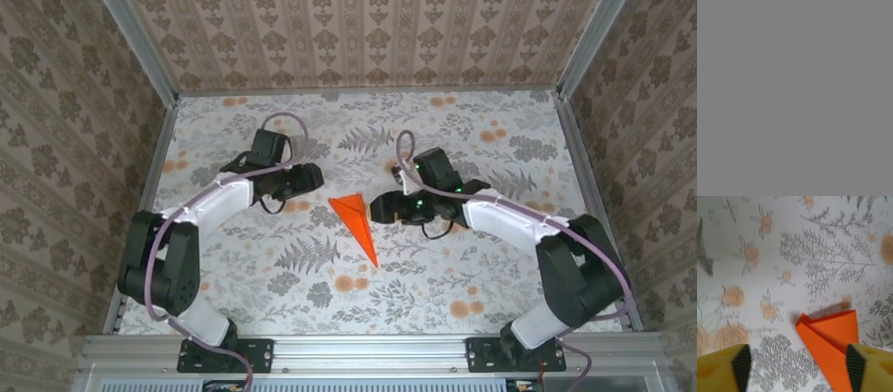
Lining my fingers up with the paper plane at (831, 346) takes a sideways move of 4 cm right.
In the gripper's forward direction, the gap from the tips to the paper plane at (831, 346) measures 7 cm.
